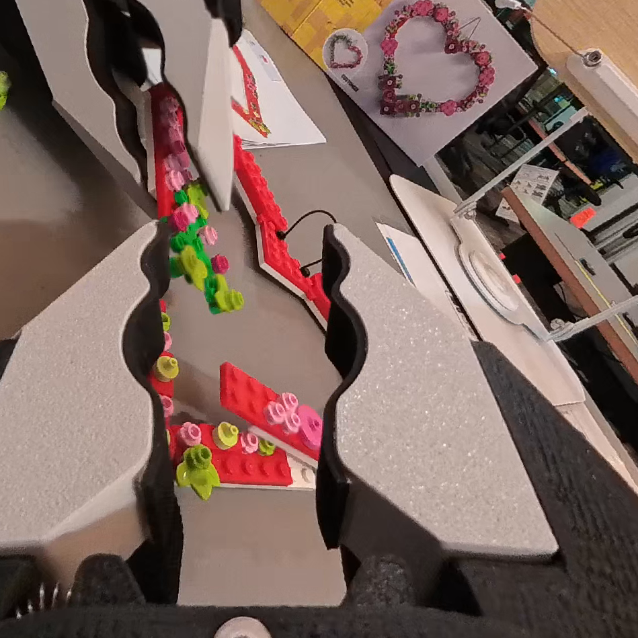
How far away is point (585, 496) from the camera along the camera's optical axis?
0.07m

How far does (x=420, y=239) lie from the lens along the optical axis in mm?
461

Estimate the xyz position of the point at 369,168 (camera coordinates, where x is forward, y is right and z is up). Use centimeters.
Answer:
(46.8, 4.0, 13.3)

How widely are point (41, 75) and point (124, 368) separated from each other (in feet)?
0.50

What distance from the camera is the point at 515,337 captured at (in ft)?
1.55

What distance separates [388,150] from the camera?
54.1cm

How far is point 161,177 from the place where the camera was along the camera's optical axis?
0.598ft

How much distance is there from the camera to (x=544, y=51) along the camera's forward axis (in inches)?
16.62

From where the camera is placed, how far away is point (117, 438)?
0.07 meters

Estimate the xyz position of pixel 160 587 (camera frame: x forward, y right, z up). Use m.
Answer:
(0.145, -0.043, -0.070)

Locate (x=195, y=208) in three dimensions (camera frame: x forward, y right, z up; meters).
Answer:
(0.180, -0.044, 0.039)

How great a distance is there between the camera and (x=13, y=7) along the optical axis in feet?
0.57

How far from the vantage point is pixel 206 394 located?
19.4 centimetres
